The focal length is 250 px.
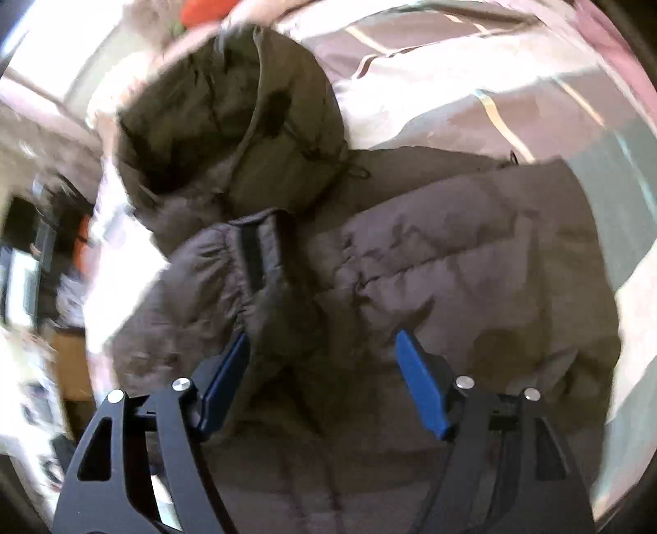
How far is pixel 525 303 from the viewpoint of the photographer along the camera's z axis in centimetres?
13.0

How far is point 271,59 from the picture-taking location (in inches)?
6.41

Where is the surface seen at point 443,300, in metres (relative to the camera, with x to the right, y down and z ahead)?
(0.080, 0.021, 0.157)

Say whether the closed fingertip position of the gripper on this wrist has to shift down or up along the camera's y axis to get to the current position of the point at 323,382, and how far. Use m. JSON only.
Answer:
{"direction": "down", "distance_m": 0.048}

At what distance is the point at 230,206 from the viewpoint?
0.20m

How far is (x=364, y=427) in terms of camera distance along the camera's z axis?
6.37 inches

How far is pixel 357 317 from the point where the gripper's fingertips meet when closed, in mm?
54

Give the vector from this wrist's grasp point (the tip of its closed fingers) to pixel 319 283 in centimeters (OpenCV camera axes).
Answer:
(-0.6, -2.6, 6.4)

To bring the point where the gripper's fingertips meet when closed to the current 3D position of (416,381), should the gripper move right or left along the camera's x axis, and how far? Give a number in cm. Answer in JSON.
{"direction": "right", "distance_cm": 3.3}

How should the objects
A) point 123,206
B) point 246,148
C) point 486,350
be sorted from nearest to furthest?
point 486,350 < point 246,148 < point 123,206

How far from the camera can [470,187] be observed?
16.1 centimetres

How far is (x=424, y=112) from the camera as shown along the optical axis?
0.682 ft

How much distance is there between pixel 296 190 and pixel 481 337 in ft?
0.61

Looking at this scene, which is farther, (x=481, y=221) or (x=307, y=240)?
(x=307, y=240)

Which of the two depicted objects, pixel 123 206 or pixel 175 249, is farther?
pixel 123 206

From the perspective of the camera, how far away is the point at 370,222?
19.2 centimetres

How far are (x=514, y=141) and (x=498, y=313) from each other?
0.17m

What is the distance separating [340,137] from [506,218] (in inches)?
7.00

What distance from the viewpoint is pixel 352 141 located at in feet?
0.77

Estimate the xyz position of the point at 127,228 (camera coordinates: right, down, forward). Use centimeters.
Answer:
(-43.6, -9.2, 42.9)

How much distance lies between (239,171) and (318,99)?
0.12 m

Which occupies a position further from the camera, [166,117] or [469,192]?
[166,117]

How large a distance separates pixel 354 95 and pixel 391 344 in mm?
274

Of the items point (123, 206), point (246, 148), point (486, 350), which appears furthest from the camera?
point (123, 206)

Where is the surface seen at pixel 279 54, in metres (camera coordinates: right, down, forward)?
(-0.043, -0.200, 0.169)

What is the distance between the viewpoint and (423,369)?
8.0cm

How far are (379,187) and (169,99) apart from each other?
30.6cm
